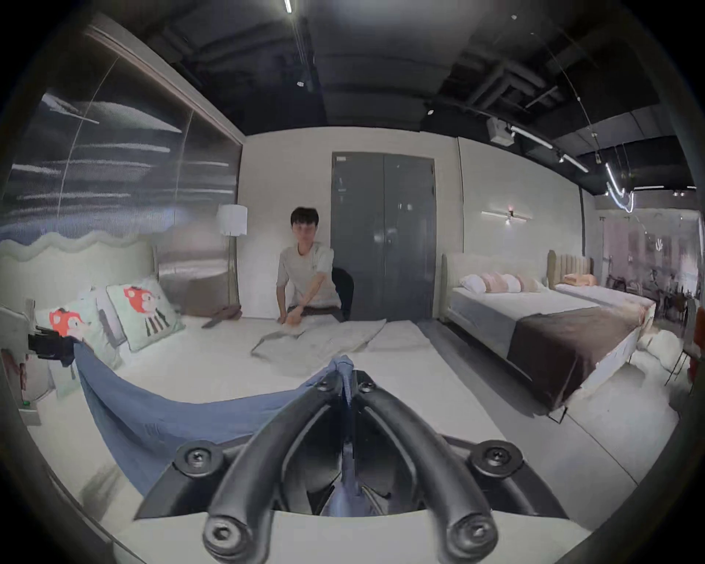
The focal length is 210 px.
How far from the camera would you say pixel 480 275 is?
233.8cm

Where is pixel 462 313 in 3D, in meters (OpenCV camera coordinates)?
(1.267, 0.353, 2.190)

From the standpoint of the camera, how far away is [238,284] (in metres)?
2.684

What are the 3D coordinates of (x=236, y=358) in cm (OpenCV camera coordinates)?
(-49.2, 32.0, 76.4)

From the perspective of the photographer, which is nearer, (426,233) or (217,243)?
(217,243)

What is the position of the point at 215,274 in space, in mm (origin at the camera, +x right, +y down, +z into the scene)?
(-1646, -110, 2169)

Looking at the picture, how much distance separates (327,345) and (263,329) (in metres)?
0.424

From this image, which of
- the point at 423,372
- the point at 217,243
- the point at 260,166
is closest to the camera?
the point at 423,372

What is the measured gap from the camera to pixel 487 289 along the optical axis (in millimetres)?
2156

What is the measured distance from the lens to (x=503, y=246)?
2.673 m

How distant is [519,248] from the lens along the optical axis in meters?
2.680

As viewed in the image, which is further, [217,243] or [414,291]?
[414,291]

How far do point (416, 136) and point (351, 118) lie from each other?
3.170 feet

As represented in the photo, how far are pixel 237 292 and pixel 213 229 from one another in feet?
3.160

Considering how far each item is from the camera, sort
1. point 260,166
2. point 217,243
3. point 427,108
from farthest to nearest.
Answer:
point 260,166, point 217,243, point 427,108

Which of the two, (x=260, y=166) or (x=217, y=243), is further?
(x=260, y=166)

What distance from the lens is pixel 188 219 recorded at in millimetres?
1625

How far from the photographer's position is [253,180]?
8.214 feet

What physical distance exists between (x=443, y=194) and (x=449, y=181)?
237 mm

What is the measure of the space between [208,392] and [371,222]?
8.279 feet

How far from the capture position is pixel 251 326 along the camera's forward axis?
1.132 m

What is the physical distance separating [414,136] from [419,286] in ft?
7.159

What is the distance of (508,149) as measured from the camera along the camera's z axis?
2.441 metres
